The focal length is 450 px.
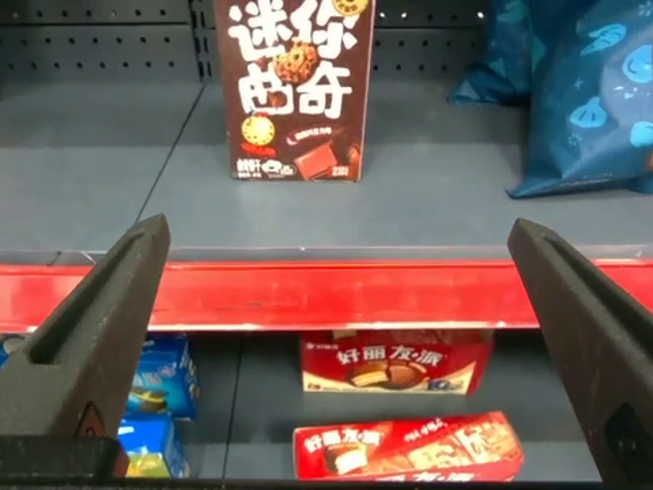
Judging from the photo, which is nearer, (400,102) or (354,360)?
(400,102)

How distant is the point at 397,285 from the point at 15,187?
0.270 metres

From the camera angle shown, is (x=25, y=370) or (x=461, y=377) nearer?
(x=25, y=370)

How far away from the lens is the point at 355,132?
0.294 metres

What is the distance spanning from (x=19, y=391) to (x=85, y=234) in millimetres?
217

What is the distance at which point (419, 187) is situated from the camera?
31.2cm

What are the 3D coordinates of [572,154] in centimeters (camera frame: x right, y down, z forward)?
(15.2, -5.6, 27.8)

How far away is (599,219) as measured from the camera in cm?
27.7

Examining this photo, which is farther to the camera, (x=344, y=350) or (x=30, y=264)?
(x=344, y=350)

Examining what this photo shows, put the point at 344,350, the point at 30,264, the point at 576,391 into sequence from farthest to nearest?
1. the point at 344,350
2. the point at 30,264
3. the point at 576,391

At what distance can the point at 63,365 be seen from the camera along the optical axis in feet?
0.240

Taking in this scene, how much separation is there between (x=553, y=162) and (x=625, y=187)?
0.198ft

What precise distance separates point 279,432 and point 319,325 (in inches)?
16.91

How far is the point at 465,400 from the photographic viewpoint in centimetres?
66.7

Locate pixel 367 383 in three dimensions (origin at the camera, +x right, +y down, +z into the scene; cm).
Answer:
(6.2, 20.8, 66.9)

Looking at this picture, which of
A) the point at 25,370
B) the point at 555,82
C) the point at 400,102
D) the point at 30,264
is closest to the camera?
the point at 25,370

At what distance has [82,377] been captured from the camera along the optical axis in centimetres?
7.3

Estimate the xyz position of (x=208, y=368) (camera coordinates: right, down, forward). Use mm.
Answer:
(-186, 195, 695)

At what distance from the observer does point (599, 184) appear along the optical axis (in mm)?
290

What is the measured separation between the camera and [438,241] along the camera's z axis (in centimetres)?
26.0

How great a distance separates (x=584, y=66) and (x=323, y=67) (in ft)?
0.534

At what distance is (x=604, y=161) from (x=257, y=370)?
1.857 feet

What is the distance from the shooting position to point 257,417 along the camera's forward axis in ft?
2.095
